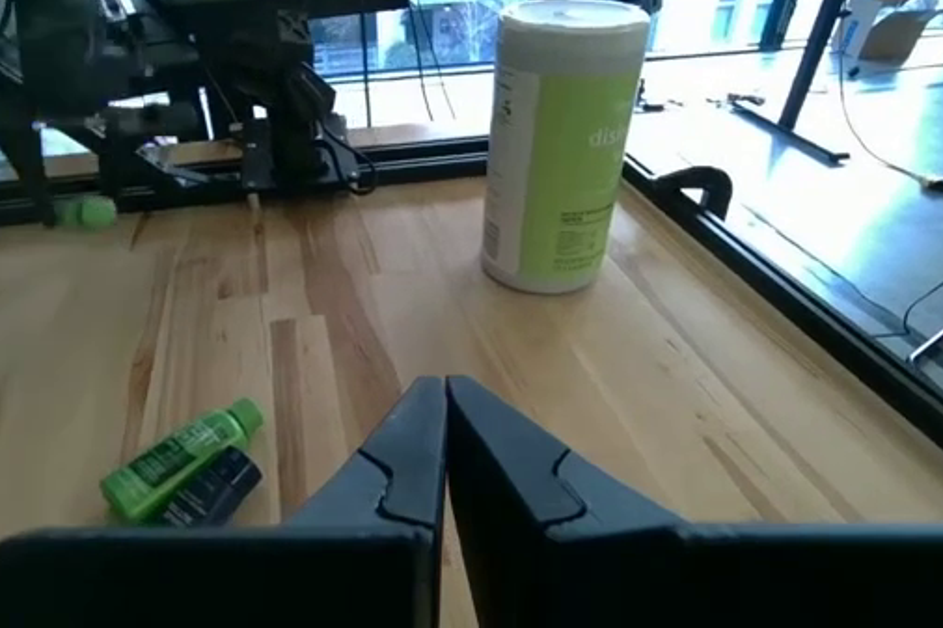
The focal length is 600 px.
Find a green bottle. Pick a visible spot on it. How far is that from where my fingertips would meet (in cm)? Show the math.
Where the fingertips would meet: at (452, 393), depth ≈ 10.9 cm
Green bottle: at (140, 487), depth ≈ 32.8 cm
Ahead = object depth - fingertip depth = 32.8 - 10.9 = 21.9 cm
Right of the fingertips ≈ -14.9 cm
Down from the fingertips ≈ 8.9 cm
Straight-line distance = sqrt(ahead^2 + right^2 + down^2) = sqrt(21.9^2 + (-14.9)^2 + 8.9^2) = 27.9 cm
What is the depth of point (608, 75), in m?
0.400
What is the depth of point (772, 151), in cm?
277.5
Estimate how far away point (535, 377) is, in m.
0.427
